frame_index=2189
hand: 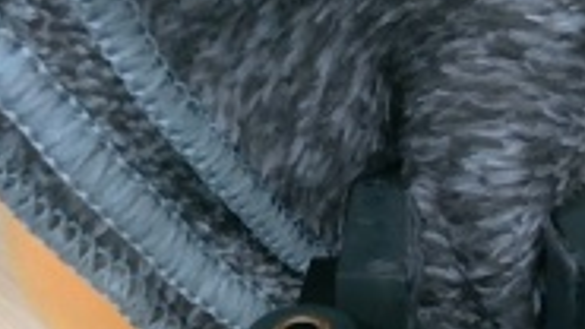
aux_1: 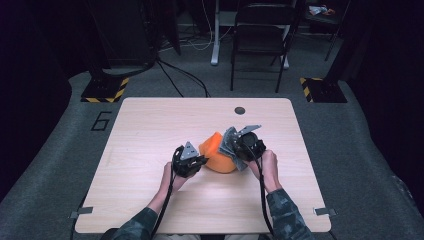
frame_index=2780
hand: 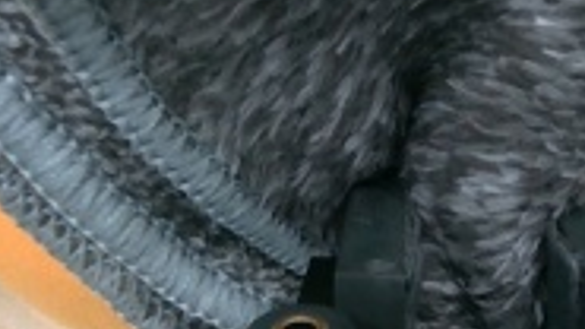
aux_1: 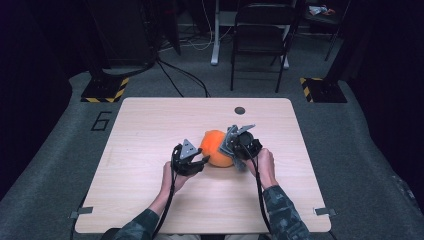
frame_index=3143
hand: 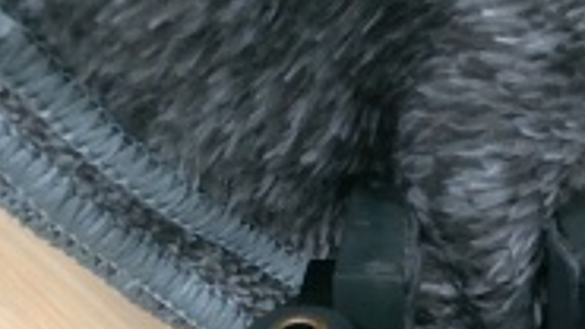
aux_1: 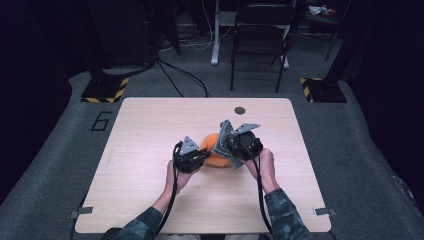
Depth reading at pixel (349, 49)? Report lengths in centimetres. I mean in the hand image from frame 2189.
9.1
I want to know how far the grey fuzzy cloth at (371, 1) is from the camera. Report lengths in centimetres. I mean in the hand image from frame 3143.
8.1
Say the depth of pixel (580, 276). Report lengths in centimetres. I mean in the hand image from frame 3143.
7.4
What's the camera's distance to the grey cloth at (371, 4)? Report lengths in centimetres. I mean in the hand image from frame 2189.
9.0
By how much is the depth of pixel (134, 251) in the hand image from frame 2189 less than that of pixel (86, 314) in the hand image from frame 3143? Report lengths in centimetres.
13.9
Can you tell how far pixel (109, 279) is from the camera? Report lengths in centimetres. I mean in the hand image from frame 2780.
8.2
